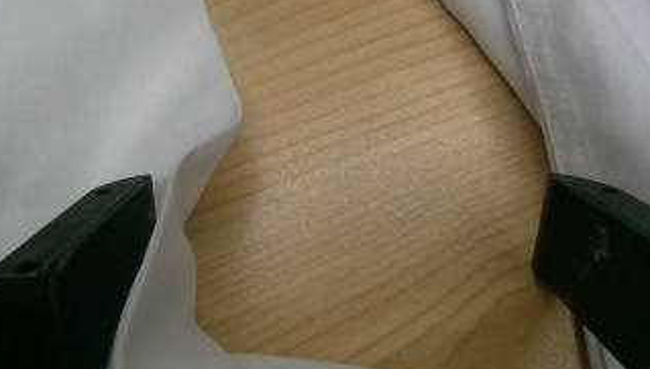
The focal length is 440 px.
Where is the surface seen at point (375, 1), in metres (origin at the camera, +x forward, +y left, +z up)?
(0.136, -0.016, 0.057)

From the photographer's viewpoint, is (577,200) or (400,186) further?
(400,186)

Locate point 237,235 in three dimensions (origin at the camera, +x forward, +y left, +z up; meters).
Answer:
(0.103, 0.020, -0.012)

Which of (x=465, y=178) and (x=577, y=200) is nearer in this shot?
(x=577, y=200)

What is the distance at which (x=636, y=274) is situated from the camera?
0.218ft

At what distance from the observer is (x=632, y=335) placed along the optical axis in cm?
6.8

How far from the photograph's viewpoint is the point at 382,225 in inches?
4.13

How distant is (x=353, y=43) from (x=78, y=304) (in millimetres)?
98

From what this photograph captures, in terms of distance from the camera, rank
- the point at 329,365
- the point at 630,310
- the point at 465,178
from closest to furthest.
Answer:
1. the point at 630,310
2. the point at 329,365
3. the point at 465,178

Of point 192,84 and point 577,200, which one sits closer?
point 577,200

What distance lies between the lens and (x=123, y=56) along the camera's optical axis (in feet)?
0.36

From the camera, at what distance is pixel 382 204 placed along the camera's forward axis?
4.21 inches

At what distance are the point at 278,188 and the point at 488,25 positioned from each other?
0.235ft

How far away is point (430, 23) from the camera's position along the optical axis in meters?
0.13

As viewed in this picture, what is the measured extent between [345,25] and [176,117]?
0.06m

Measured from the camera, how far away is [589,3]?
0.10 metres

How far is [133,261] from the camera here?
0.255 feet

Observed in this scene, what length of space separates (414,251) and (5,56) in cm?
10.3

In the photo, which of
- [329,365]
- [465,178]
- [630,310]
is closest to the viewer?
[630,310]

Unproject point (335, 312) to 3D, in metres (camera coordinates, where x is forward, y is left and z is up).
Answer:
(0.096, -0.002, -0.028)

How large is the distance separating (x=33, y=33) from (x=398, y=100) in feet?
0.30

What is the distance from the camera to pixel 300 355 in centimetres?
9.2

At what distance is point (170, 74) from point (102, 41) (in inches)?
0.72
